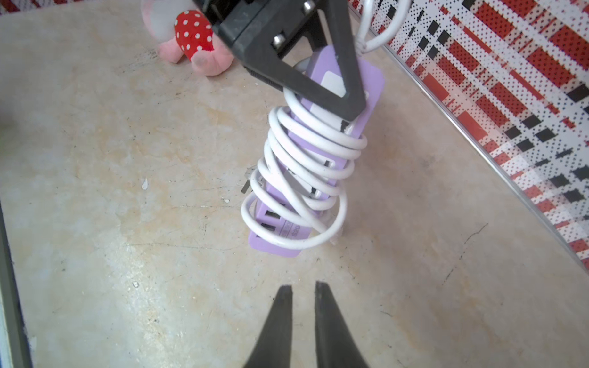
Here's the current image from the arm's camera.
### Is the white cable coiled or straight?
Coiled

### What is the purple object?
A power strip

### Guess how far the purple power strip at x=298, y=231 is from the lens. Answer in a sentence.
The picture puts the purple power strip at x=298, y=231 at a depth of 7.1in.

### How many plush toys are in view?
There is one plush toy in view.

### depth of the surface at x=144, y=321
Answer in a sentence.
The surface at x=144, y=321 has a depth from the camera of 10.4in.

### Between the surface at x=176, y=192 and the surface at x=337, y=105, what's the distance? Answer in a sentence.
A straight line from the surface at x=176, y=192 to the surface at x=337, y=105 would be 11.1in long.

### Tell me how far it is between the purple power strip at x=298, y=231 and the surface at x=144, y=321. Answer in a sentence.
The estimated distance from the surface at x=144, y=321 to the purple power strip at x=298, y=231 is 9.1in.

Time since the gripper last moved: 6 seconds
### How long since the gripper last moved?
The gripper last moved 6 seconds ago.

